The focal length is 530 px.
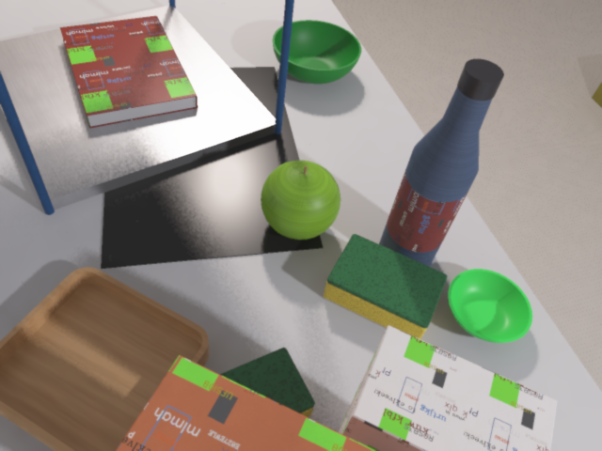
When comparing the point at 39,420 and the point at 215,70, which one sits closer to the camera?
the point at 39,420

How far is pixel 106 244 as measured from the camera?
0.54 meters

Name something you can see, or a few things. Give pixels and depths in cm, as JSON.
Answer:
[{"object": "bowl", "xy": [489, 305], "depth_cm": 53.8}, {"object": "book", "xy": [127, 70], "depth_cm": 66.8}, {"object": "bottle", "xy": [442, 167], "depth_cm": 44.5}]

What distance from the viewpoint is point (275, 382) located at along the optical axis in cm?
44.0

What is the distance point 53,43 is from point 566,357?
0.73 meters

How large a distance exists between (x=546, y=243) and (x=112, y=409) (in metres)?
1.68

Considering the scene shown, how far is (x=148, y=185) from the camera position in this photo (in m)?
0.60

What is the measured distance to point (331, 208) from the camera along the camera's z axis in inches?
20.79

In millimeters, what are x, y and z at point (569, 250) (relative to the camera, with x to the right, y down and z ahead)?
(908, 84, 1790)

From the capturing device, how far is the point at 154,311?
483 mm

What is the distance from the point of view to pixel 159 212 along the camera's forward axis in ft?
1.88

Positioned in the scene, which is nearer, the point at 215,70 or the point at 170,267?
the point at 170,267

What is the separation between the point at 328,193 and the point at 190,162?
192 mm

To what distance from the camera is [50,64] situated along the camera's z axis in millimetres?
691

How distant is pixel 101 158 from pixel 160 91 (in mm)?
117

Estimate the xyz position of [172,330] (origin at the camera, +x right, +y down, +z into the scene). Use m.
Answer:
(-0.118, 0.096, 0.485)

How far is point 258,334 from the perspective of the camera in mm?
495

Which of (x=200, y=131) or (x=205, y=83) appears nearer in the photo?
(x=200, y=131)
